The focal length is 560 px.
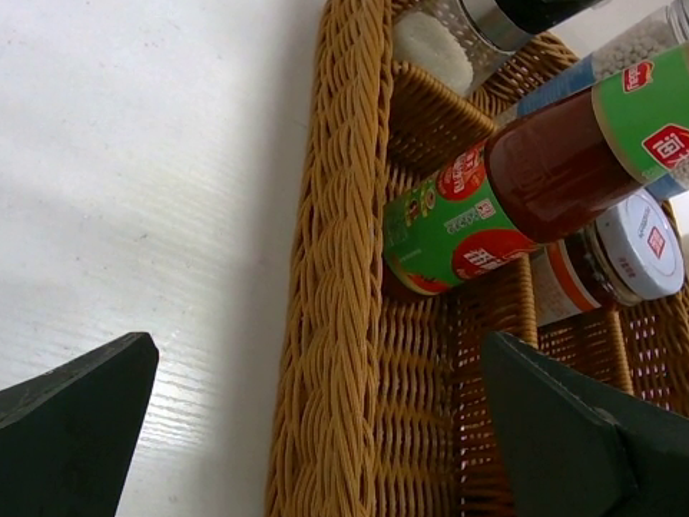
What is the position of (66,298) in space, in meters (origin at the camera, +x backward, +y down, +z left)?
(-0.197, 0.014, 0.100)

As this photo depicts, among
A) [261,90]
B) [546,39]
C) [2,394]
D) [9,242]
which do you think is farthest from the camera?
[546,39]

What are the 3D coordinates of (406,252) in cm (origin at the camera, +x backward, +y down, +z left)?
(-26.2, -0.3, -2.9)

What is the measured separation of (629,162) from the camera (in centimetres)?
19.6

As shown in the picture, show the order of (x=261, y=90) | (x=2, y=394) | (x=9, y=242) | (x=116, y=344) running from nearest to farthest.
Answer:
(x=2, y=394), (x=116, y=344), (x=9, y=242), (x=261, y=90)

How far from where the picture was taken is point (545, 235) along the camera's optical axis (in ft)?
0.744

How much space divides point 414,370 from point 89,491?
19.0 centimetres

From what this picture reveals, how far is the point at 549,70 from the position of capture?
415 mm

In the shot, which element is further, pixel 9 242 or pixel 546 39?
pixel 546 39

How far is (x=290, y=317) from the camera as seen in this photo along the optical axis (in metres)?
0.246

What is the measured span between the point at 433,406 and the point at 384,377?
1.32 inches

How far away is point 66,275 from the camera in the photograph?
0.200 metres

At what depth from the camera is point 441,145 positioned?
0.319m

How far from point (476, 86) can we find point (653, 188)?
0.138m

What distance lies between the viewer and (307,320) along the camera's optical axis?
0.234 meters

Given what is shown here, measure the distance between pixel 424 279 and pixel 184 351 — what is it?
11.5 centimetres

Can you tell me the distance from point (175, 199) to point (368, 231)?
86mm

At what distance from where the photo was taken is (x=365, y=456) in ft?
0.588

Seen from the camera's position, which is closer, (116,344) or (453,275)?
(116,344)

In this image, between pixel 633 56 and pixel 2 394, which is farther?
pixel 633 56

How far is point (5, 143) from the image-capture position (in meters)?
0.204

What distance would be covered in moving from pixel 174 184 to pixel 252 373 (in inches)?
3.47

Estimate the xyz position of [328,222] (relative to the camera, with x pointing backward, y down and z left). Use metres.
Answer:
(-0.245, -0.015, 0.007)
